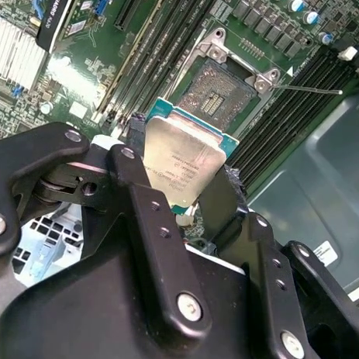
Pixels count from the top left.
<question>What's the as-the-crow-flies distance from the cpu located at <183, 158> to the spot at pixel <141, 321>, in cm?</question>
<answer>10 cm</answer>
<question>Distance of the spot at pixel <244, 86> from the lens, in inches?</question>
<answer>10 in</answer>
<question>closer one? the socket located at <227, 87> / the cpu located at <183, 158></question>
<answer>The cpu</answer>
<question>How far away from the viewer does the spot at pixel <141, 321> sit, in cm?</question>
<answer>6 cm</answer>
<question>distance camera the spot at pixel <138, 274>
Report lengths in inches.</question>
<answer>3 in</answer>
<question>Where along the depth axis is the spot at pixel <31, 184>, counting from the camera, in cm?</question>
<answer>8 cm</answer>
